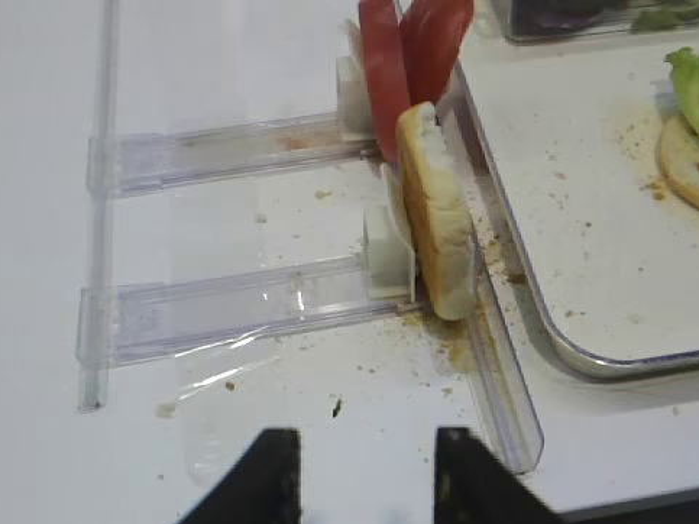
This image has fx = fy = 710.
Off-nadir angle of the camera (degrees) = 37
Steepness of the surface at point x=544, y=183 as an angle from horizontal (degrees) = 0
